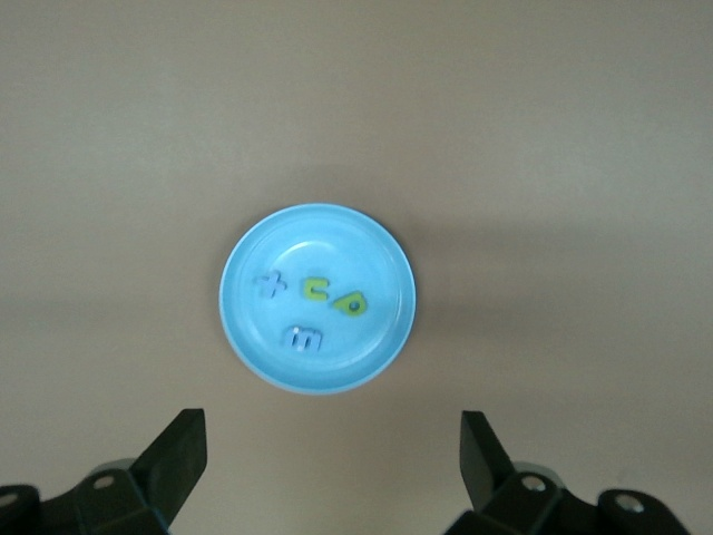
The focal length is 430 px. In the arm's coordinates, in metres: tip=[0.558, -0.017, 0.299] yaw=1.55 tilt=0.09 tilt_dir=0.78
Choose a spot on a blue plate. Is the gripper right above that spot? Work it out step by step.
Blue plate: at (318, 289)
Going straight down, the gripper lands at: (332, 288)
Error right in the image ≈ -0.015 m
Error up in the image ≈ -0.001 m
Image right, in the arm's axes = (cos(yaw), sin(yaw)) = (cos(1.55), sin(1.55)) = (0.021, 1.000)
Image up, in the arm's axes = (-sin(yaw), cos(yaw)) = (-1.000, 0.021)
Move = error right × image right + error up × image up = -0.015 × (0.021, 1.000) + (-0.001) × (-1.000, 0.021) = (0.001, -0.015) m
Target = tip + move = (0.558, -0.017) + (0.001, -0.015) = (0.559, -0.032) m
Distance to move = √(0.001² + (-0.015)²) = 0.015 m
Lined up (within 0.02 m)? 0.015 < 0.02, so yes
